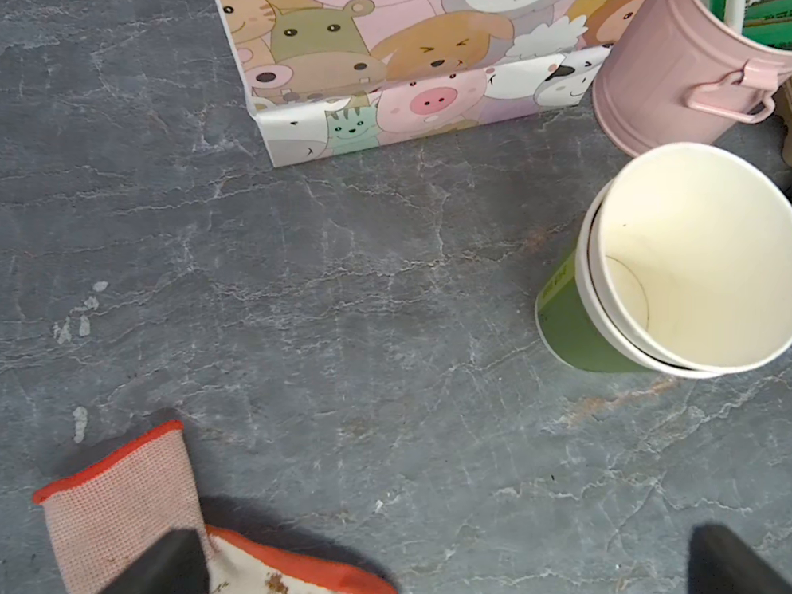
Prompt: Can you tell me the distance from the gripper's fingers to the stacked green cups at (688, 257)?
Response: 227 mm

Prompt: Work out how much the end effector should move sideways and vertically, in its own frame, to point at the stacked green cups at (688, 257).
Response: right 131 mm, then down 36 mm

